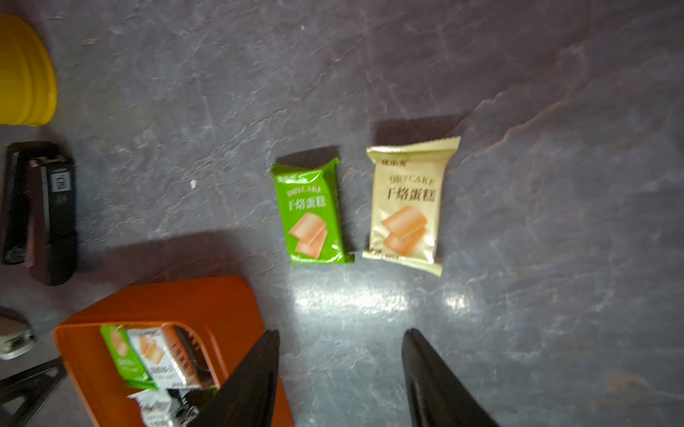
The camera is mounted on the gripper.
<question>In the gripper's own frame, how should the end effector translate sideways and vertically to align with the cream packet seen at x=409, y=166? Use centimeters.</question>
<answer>Right by 4.3 cm, up by 4.4 cm.</answer>
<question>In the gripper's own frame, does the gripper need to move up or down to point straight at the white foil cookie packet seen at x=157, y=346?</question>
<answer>Down.</answer>
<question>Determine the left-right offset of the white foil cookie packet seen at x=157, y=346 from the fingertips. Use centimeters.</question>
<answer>Left by 17.2 cm.</answer>
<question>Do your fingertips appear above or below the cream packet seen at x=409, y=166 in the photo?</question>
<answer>Below.</answer>
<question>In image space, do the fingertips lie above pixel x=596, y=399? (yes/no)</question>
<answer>Yes.</answer>
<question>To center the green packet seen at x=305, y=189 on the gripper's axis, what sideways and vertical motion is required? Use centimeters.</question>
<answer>Left by 2.5 cm, up by 2.3 cm.</answer>
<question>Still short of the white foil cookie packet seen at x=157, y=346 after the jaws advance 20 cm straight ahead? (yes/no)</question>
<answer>No.</answer>
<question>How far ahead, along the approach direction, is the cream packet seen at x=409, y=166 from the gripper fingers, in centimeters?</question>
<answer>8.1 cm.</answer>
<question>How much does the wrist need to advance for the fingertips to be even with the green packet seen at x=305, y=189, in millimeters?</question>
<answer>97 mm.</answer>
